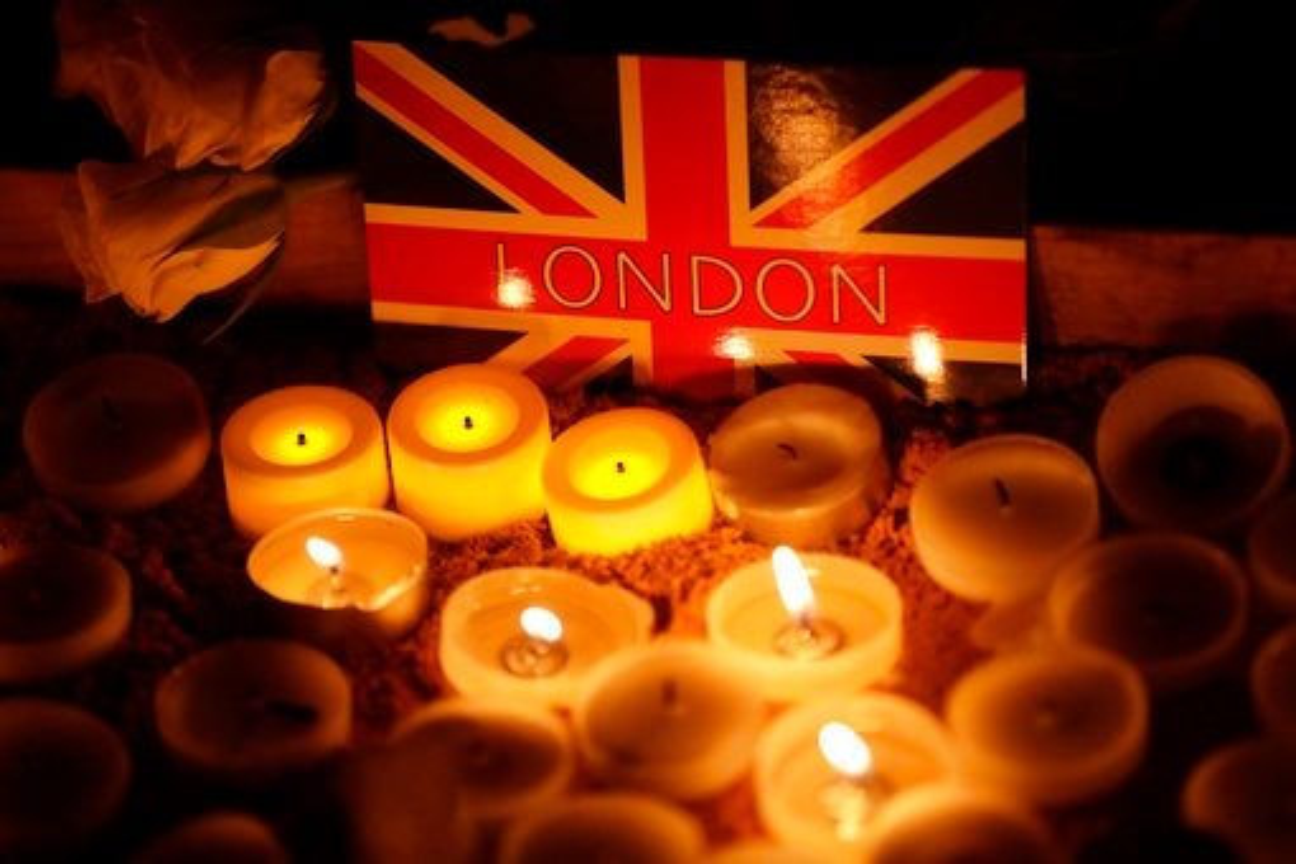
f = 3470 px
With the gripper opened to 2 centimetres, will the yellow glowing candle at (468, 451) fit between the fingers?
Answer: no
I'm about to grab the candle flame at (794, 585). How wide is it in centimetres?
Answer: 0.6
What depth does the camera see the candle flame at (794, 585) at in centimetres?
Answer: 67.4
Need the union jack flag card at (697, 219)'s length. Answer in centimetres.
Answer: 13.7
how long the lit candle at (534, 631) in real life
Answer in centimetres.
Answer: 4.3
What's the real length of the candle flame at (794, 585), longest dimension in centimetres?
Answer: 1.6
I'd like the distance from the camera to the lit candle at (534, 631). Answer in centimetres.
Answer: 68.1
